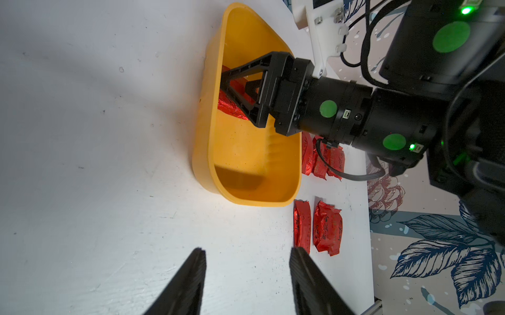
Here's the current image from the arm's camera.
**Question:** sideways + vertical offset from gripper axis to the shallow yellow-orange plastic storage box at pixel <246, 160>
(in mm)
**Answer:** left: 5, down: 45

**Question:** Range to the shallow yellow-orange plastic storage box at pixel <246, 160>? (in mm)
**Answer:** 277

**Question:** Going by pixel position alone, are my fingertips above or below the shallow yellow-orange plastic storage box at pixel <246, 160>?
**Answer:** below

